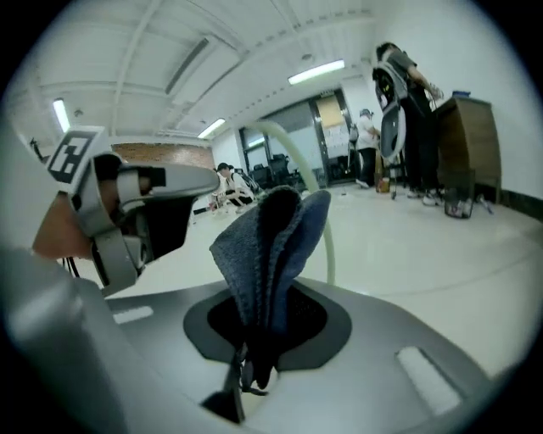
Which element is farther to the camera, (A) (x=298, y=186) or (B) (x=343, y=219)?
(A) (x=298, y=186)

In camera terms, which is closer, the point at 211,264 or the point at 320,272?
the point at 320,272

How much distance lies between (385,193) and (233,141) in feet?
14.212

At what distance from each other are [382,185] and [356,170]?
1740mm

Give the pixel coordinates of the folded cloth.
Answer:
(273, 246)

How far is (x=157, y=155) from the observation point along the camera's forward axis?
283.3cm

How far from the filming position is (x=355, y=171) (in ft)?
9.186

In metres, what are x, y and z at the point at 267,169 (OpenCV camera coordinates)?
(-0.143, -1.313, 3.755)

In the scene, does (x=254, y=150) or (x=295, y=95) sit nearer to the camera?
(x=295, y=95)

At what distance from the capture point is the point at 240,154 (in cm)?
400.7

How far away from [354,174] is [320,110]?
6.263 feet

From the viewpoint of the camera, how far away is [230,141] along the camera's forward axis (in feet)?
12.989

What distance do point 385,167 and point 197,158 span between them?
210.33 inches

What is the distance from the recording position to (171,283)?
424 mm

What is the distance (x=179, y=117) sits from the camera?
101.00 inches

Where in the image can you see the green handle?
(327, 246)

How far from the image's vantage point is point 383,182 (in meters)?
1.298

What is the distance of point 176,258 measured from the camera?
0.687 meters

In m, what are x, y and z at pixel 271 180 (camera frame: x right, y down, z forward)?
(-0.015, -0.918, 3.657)
